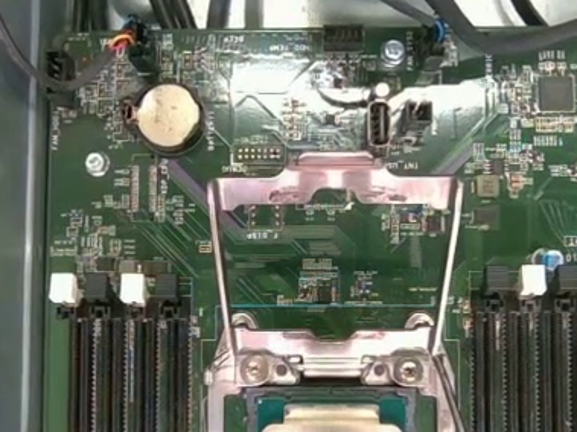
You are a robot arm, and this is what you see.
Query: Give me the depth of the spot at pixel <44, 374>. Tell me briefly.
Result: Around 18.7 cm.
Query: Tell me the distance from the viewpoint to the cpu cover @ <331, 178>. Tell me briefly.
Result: Depth: 18.6 cm.
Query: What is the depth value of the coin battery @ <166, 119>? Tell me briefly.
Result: Somewhere near 19.1 cm.
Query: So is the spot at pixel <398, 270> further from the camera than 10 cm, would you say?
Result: Yep.
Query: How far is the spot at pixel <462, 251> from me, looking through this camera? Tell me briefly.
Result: 18.6 cm or so.
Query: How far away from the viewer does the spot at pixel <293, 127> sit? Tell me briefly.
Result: I'd estimate 19.5 cm.
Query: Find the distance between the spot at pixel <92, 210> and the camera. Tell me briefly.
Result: The spot at pixel <92, 210> sits about 19.4 cm away.
